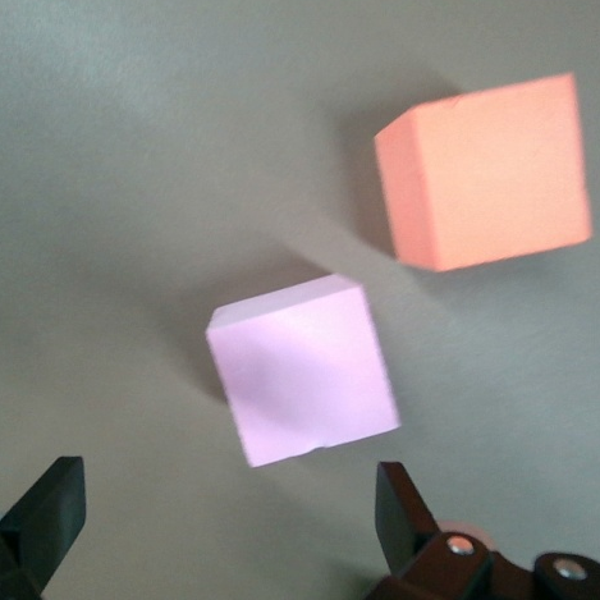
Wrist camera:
Input: what's the forward distance to the purple block at (297, 351) from the fingertips along the gripper's axis
Output: 1.2 inches
Input: what's the forward distance to the orange block at (481, 168) from the fingertips along the gripper's axis
Output: 1.0 inches
Input: What's the horizontal offset of the purple block at (297, 351) from the tool tip in this view?
Output: 0.9 inches to the right
